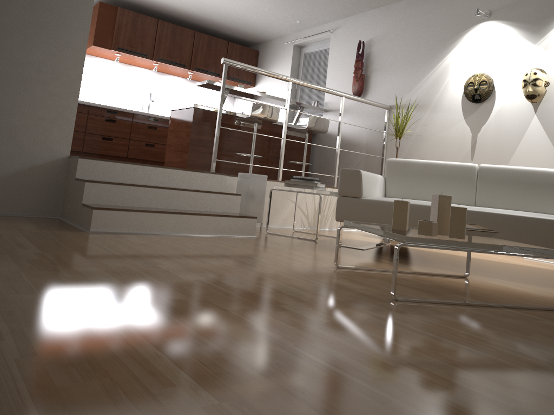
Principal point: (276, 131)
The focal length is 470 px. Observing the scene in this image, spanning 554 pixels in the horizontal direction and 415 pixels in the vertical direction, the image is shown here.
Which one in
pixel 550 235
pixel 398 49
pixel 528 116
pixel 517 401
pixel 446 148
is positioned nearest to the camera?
pixel 517 401

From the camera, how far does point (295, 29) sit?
286 inches

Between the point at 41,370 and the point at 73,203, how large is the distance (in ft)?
8.14

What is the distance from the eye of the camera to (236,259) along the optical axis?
94.9 inches

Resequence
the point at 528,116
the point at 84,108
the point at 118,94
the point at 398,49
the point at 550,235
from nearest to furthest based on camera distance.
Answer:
the point at 550,235
the point at 528,116
the point at 398,49
the point at 84,108
the point at 118,94

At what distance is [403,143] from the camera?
5.43m

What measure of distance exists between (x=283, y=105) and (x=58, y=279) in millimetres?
4934

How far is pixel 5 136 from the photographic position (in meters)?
3.23

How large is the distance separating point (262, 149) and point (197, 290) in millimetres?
4446

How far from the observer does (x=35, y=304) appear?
1.29 m

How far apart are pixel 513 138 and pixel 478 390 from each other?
388cm

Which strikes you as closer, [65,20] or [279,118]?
[65,20]

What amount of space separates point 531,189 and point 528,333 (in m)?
2.16

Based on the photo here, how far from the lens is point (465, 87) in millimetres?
4874

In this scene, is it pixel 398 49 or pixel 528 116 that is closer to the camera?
pixel 528 116

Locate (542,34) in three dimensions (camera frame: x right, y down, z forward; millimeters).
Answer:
(2450, -899, 4365)

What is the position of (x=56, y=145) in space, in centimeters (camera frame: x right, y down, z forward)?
(-159, 10, 342)

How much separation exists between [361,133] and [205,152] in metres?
1.95

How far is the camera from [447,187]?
3713 mm

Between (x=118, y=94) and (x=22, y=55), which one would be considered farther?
(x=118, y=94)

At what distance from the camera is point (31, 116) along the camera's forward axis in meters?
3.33

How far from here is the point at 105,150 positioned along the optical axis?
6550 millimetres

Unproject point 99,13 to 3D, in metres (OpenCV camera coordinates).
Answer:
(-2.46, -1.65, 6.57)
